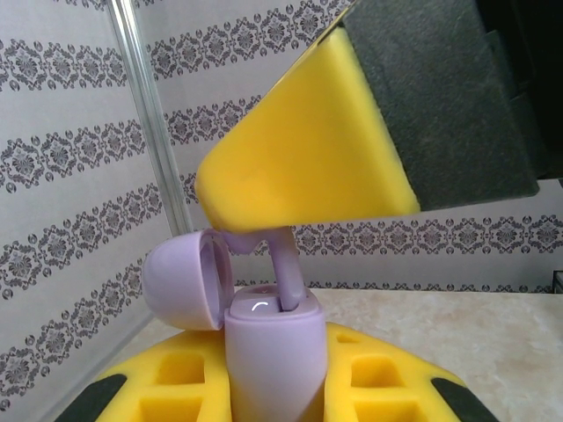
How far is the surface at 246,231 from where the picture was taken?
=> 7.1 centimeters.
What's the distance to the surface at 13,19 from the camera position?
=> 49.4 centimeters.
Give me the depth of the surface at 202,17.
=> 63.1 centimeters.
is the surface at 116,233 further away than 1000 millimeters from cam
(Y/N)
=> N.
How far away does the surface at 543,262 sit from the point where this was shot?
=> 58.9 centimeters.
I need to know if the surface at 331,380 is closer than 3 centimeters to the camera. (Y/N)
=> N.
